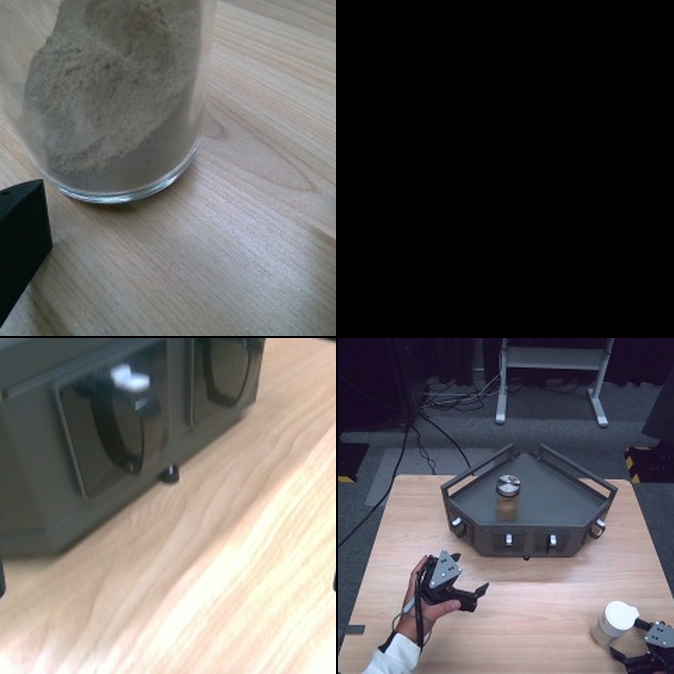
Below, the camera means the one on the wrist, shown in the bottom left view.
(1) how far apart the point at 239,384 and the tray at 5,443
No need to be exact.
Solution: Straight line: 18 centimeters.
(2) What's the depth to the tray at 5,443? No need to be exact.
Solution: That's 16 centimeters.
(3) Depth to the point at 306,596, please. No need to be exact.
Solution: 23 centimeters from the camera.
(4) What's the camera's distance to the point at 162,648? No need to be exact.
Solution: Approximately 20 centimeters.
